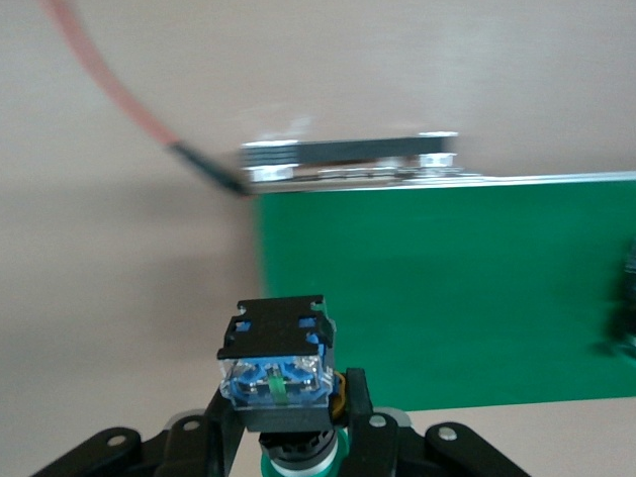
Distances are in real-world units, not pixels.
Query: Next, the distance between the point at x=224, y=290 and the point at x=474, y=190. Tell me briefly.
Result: About 192 millimetres.
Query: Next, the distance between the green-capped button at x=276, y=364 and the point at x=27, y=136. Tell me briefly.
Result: About 258 millimetres.
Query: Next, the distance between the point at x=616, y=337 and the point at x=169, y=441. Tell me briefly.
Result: About 266 millimetres.
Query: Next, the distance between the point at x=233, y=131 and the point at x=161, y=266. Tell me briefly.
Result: About 114 millimetres.
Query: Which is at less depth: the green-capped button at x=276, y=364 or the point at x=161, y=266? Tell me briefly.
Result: I'd say the green-capped button at x=276, y=364.
